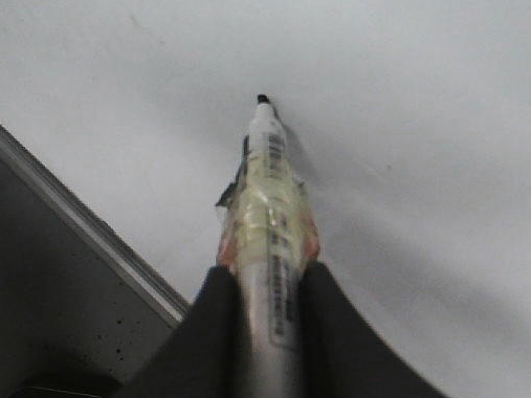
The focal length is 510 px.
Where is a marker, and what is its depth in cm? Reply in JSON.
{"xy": [268, 245], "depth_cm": 11.6}
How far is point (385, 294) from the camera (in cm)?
18.5
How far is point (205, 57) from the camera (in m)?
0.185
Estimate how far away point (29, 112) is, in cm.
25.7
